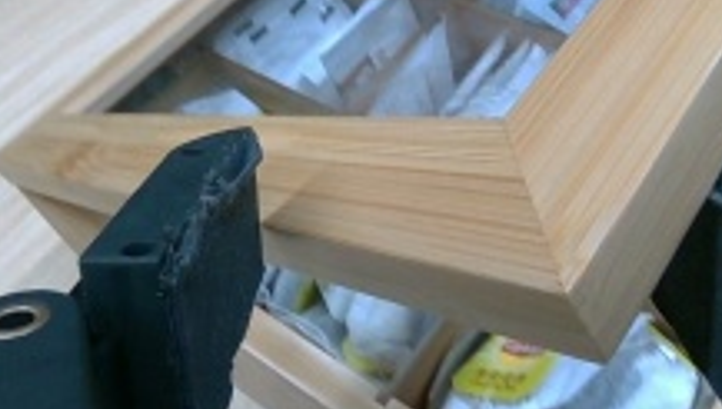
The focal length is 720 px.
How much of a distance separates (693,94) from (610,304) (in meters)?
0.029

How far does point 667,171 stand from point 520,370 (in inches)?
4.28

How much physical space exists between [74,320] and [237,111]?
0.633 feet

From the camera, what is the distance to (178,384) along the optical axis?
0.080 m

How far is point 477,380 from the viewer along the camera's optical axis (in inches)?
7.44

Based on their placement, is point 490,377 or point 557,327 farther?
point 490,377

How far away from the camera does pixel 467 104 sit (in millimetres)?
239

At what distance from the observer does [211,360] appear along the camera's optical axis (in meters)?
0.088

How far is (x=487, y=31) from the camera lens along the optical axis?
0.261m

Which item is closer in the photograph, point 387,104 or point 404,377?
point 404,377

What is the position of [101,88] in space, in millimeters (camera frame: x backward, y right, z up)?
(-257, -90, 41)

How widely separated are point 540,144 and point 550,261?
0.020 meters

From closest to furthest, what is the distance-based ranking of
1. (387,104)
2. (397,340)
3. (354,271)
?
(354,271) → (397,340) → (387,104)

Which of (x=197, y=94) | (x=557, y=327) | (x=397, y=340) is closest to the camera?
(x=557, y=327)

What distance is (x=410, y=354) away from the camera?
204mm

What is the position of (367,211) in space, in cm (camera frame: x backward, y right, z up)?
(-10.9, 0.1, -0.1)

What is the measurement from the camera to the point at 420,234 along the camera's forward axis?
0.099m

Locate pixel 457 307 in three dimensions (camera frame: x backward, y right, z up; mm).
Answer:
(-99, 13, -14)

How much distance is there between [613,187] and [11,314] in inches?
2.67

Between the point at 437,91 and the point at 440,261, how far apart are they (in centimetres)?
17.3

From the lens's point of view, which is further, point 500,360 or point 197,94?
point 197,94

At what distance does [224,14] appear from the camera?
0.280 meters

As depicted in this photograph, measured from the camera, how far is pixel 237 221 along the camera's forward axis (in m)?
0.099
